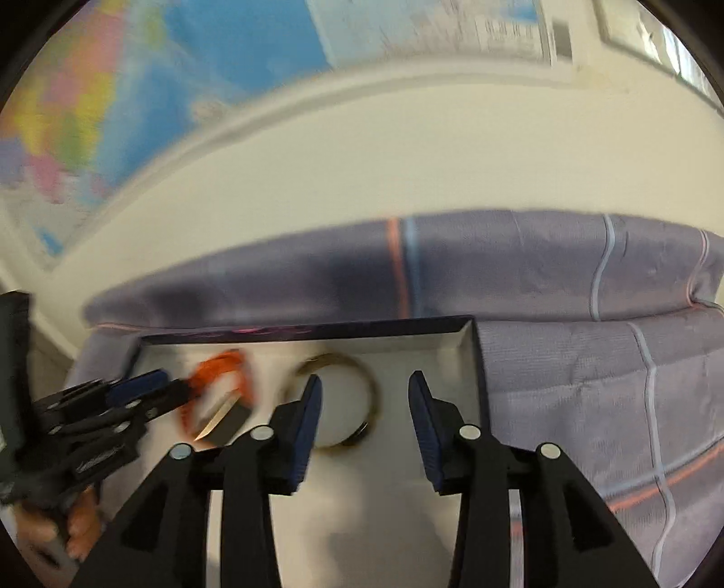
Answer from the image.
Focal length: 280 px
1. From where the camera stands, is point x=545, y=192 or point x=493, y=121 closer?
point x=493, y=121
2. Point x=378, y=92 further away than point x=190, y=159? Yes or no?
No
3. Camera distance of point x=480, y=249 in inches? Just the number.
7.0
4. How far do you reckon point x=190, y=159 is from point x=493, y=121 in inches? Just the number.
8.8
